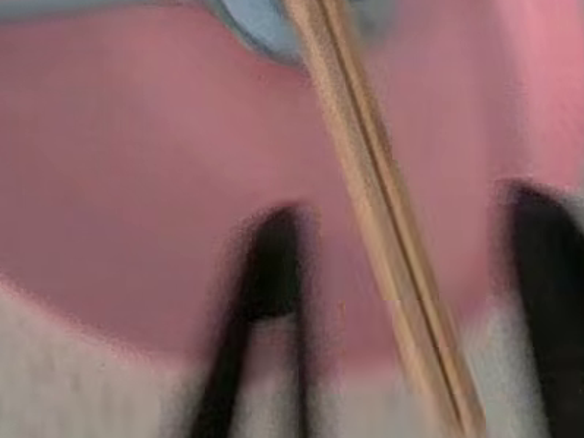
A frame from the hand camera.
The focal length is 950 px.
### Which one's further back, the spot at (540, 154) or the spot at (174, 257)?
spot at (540, 154)

### Which one's further back, the spot at (208, 224) or the spot at (442, 10)?
spot at (442, 10)

### Camera distance of the spot at (461, 169), in centimetres? Digits only.
26

### Along the viewing direction, how far away is the chopsticks @ (347, 75), in centimetres? Digits only.
24

